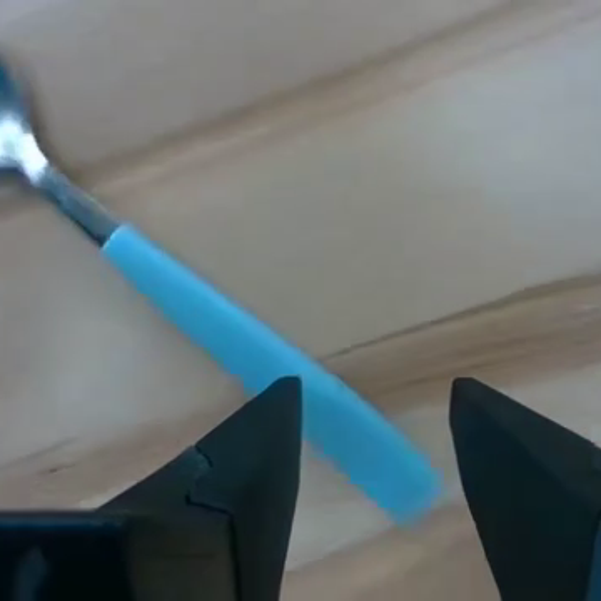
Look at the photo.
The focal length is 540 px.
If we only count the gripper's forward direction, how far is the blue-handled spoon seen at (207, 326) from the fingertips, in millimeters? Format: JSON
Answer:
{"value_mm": 16}
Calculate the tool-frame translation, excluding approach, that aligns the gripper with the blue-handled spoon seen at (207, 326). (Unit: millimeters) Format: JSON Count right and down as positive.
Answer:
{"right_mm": -37, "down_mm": -10}
